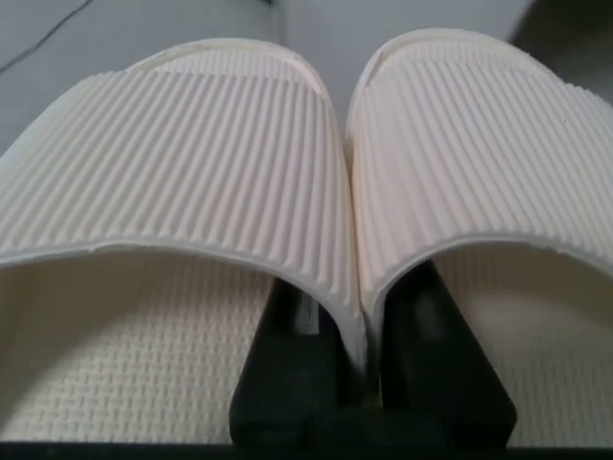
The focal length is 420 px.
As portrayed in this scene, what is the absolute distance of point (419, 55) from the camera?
15.6cm

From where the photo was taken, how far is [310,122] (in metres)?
0.12

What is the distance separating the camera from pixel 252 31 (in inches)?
35.94

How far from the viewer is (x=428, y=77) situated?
0.432 feet

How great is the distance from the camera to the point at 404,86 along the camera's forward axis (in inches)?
5.13

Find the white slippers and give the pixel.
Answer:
(220,166)
